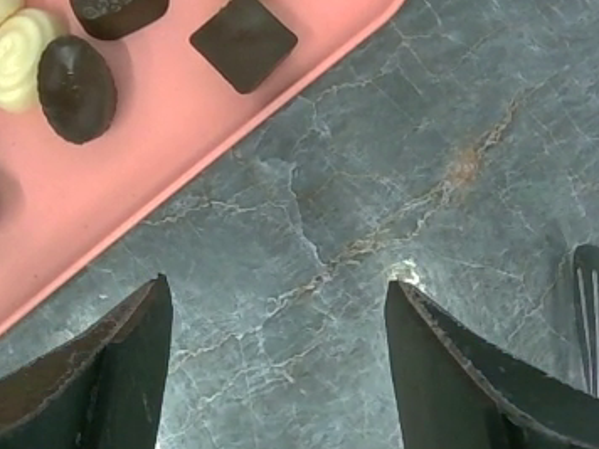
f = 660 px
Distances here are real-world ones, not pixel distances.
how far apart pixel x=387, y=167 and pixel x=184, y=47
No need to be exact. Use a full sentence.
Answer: The Euclidean distance from pixel x=387, y=167 to pixel x=184, y=47 measures 9 cm.
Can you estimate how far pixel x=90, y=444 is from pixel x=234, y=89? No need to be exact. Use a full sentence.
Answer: Between pixel x=234, y=89 and pixel x=90, y=444, the distance is 17 cm.
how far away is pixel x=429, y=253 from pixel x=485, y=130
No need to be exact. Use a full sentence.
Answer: The segment joining pixel x=485, y=130 and pixel x=429, y=253 has a length of 5 cm.
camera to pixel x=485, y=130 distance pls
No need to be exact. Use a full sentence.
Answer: Relative to the camera, pixel x=485, y=130 sits at a depth of 24 cm.
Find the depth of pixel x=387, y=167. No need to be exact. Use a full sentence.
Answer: From the lens, pixel x=387, y=167 is about 24 cm away.
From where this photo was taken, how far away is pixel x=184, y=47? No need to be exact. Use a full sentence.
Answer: From where the picture was taken, pixel x=184, y=47 is about 24 cm away.
